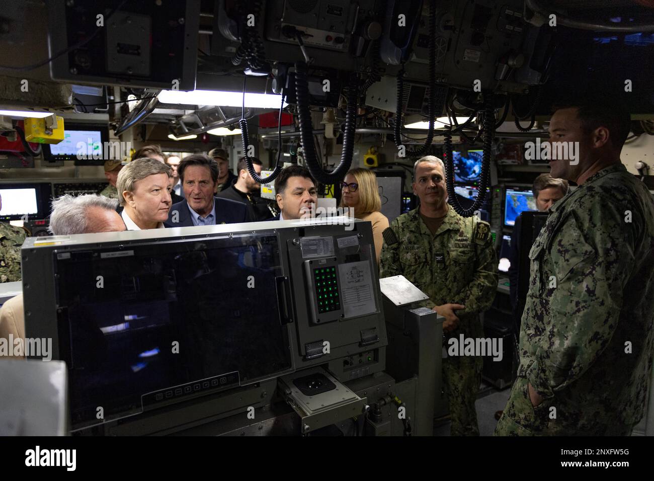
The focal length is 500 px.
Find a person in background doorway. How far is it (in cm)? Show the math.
Position in the image: (543, 204)
Endpoints: (511, 306), (551, 176)
Apparent size = sqrt((551 - 511)^2 + (306 - 176)^2) = 136 px
Physical size: about 78.4 cm
Distance = focal length * physical size / apparent size = 500 * 78.4 / 136 = 288.2 cm
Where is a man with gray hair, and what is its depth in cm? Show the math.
Position in the image: (446, 278)
Endpoints: (422, 157), (475, 434)
Apparent size = sqrt((475 - 422)^2 + (434 - 157)^2) = 282 px
Physical size: about 137.8 cm
Distance = focal length * physical size / apparent size = 500 * 137.8 / 282 = 244.3 cm
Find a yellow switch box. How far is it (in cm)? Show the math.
Position in the image: (43, 131)
Endpoints: (25, 130), (63, 132)
Apparent size = sqrt((63 - 25)^2 + (132 - 130)^2) = 38 px
Physical size: about 19.0 cm
Distance = focal length * physical size / apparent size = 500 * 19.0 / 38 = 250.0 cm
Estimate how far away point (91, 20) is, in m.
1.353
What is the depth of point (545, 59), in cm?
198.7
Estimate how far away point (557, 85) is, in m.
2.061
